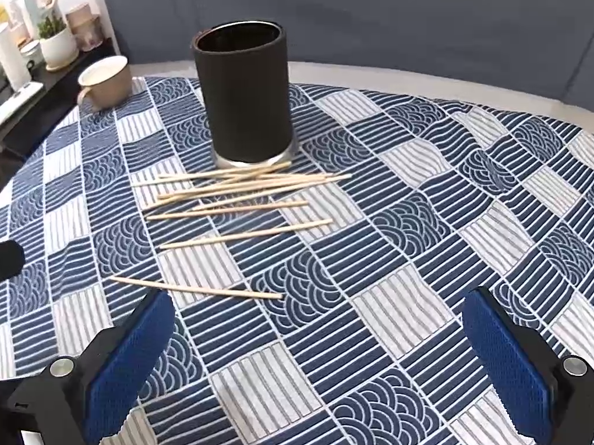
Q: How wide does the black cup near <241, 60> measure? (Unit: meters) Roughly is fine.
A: 0.10 m
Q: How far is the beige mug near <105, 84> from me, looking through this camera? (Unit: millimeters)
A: 521 mm
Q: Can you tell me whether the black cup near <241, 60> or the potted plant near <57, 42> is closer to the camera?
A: The black cup
